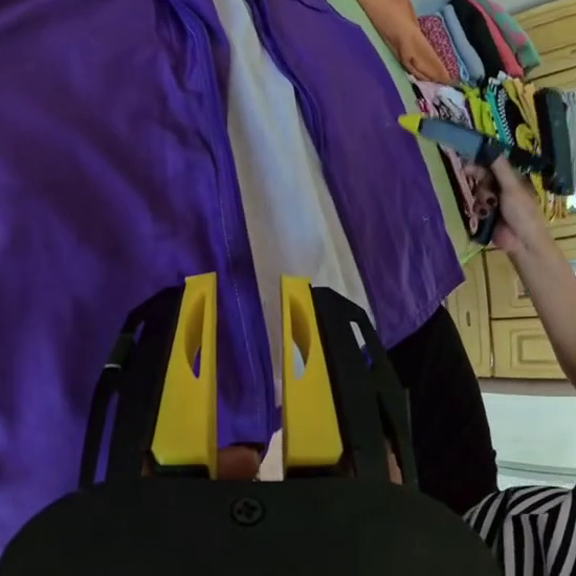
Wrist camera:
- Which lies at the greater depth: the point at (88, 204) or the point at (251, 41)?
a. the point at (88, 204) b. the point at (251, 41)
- b. the point at (251, 41)
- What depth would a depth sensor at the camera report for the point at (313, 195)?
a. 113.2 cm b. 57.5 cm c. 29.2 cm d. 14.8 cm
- c. 29.2 cm
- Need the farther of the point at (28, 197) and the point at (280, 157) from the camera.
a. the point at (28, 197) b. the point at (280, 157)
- b. the point at (280, 157)
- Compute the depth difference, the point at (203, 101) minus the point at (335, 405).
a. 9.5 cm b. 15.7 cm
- b. 15.7 cm
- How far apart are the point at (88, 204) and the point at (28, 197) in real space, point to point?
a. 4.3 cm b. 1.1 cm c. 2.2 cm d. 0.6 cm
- a. 4.3 cm
